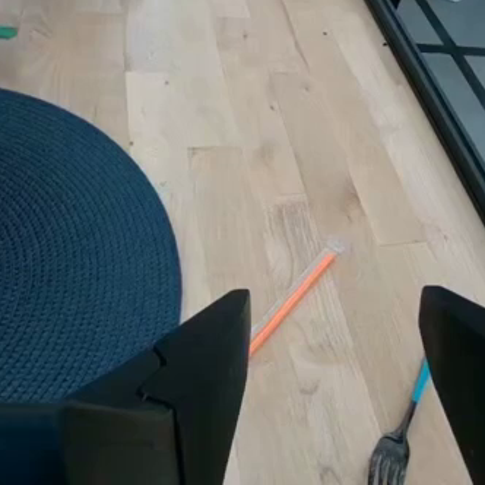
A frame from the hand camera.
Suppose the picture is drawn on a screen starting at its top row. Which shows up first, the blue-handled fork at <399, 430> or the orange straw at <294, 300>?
The orange straw.

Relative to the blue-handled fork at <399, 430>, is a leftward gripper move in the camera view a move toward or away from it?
Away from.

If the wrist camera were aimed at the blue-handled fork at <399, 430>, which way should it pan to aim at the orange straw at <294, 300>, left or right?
Left.

